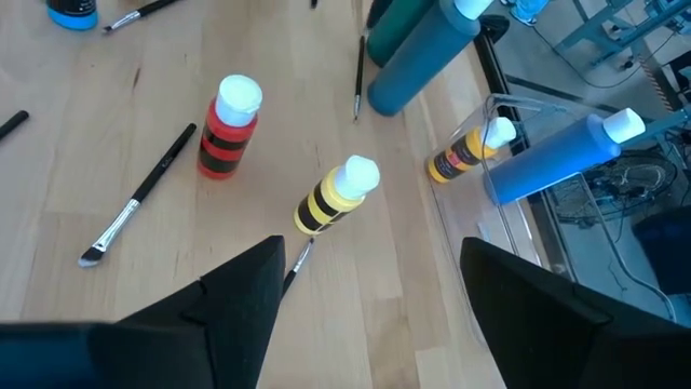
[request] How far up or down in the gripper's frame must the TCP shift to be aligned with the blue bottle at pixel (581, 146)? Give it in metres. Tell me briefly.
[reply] The gripper should go 0.026 m down.
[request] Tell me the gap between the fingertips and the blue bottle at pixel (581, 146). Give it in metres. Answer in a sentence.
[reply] The fingertips are 0.341 m from the blue bottle at pixel (581, 146).
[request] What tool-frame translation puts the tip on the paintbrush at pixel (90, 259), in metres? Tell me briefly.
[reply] About 0.178 m left, 0.067 m down and 0.102 m forward.
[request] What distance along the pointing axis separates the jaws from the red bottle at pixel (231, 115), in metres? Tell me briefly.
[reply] Looks like 0.131 m.
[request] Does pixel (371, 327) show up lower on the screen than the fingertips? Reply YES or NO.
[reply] YES.
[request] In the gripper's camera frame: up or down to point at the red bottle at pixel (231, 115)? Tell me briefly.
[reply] Up, in its own frame.
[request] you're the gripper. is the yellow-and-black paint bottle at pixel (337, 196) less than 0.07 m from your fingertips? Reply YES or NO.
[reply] NO
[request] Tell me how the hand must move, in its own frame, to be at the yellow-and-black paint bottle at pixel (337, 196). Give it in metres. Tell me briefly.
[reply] You'd move 0.016 m left, 0.037 m down and 0.141 m forward.
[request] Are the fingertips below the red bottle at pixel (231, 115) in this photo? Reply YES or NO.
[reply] YES.
